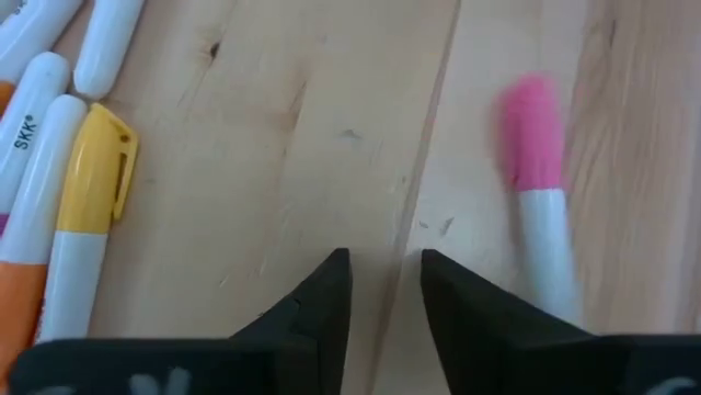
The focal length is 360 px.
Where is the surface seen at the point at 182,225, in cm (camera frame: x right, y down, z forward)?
(-4.3, 0.7, 9.0)

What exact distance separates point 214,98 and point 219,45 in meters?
0.015

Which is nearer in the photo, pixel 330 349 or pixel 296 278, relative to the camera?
pixel 330 349

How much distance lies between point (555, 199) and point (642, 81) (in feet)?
0.149

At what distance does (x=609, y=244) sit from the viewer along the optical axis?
0.322 feet

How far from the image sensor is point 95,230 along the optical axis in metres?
0.088

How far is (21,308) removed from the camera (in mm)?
89

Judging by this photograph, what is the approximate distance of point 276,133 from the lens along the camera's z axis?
0.301 feet

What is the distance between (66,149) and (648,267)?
6.25 inches

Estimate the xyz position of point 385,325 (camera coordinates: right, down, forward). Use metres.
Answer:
(0.009, 0.032, 0.091)

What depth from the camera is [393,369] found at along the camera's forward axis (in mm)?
92

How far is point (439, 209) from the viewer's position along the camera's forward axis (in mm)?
96

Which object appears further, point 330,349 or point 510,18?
point 510,18

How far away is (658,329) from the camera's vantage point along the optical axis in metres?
0.096

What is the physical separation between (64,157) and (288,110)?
0.059 meters

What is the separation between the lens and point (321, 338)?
6.1 centimetres

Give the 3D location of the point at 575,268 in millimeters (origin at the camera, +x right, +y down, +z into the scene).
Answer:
(61, 19, 96)

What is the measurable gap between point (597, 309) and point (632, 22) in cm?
8.4

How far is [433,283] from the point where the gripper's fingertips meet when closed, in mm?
22

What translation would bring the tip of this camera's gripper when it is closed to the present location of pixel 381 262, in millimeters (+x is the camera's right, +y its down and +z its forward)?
(-3, -2, -17)

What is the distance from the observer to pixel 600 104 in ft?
0.334

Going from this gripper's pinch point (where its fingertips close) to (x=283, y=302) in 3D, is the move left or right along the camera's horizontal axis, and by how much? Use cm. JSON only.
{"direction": "left", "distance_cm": 2.4}

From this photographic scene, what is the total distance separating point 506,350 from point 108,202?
9.6 centimetres

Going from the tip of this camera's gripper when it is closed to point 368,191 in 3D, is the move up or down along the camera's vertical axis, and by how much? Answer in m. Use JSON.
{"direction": "up", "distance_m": 0.021}
